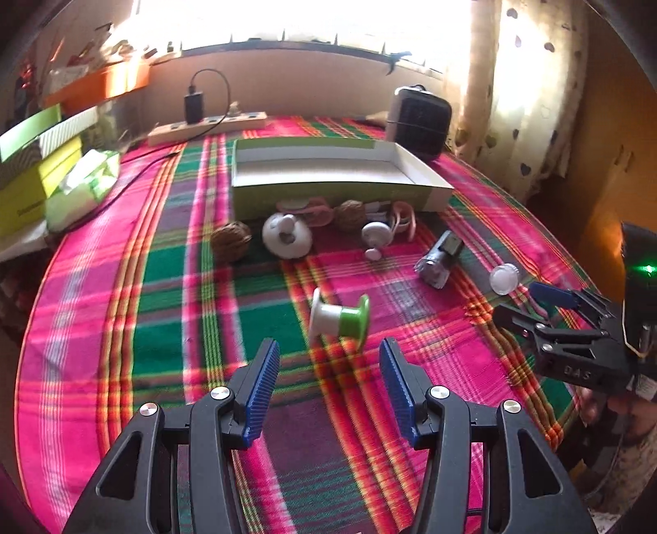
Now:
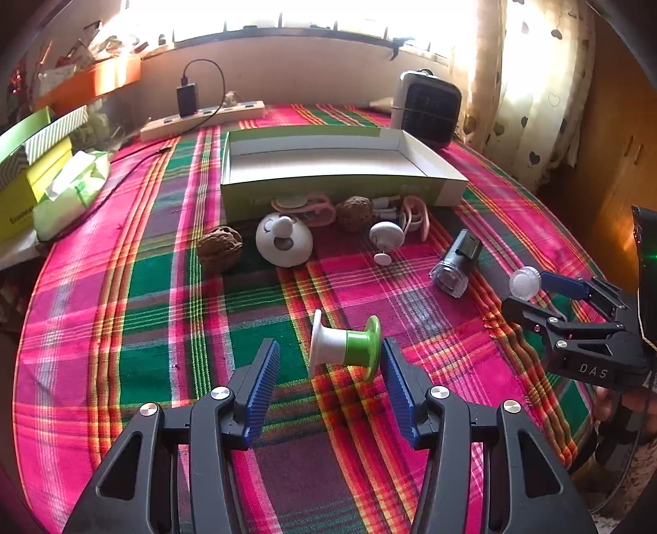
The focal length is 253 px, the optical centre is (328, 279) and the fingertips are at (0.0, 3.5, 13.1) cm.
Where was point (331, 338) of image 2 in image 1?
[327, 312]
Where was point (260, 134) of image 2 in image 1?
[264, 143]
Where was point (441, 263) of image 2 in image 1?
[425, 257]
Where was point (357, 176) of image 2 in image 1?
[353, 183]
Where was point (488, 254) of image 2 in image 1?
[470, 253]
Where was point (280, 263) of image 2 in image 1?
[283, 254]
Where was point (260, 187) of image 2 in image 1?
[266, 190]
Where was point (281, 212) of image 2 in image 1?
[285, 212]
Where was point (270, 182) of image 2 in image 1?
[275, 186]
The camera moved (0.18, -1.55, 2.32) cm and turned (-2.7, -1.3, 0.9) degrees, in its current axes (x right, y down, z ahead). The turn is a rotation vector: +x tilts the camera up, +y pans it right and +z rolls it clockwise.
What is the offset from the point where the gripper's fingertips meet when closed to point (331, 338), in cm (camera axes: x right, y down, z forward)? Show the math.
In image 1: (327, 312)
Lens distortion: small
Without the rotation = (327, 312) rotated by (2.7, 1.3, -0.9) degrees = (333, 300)
Shift in y = 300 - 338 = -38 px
Pixels from centre = 300 - 279 = 21 px
Depth = (focal length * move down - pixels from centre * move ahead) / shift = (253 * (-1.55) - 21 * 2.32) / (-38) = (-392.15 - 48.72) / (-38) = -440.87 / (-38) = 11.6 cm
Right of the camera = (x - centre x) * depth / focal length = (331 - 328) * 11.6 / 253 = 0.1 cm
Down from the camera = (y - centre y) * depth / focal length = (338 - 279) * 11.6 / 253 = 2.7 cm
Offset = (right, down, depth) - fingertips = (0.1, 2.7, 11.6) - (0.0, 3.5, 13.1) = (0.1, -0.8, -1.5) cm
Between the fingers? maybe
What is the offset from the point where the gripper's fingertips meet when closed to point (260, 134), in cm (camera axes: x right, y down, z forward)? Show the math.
In image 1: (264, 143)
Lens distortion: too large to triangulate
Estimated depth ≈ 26.2 cm
Right of the camera ≈ -8.2 cm
Down from the camera ≈ -17.5 cm
Offset = (right, down, depth) - fingertips = (-8.2, -17.5, 26.2) - (0.0, 3.5, 13.1) = (-8.2, -21.0, 13.1) cm
Between the fingers? no
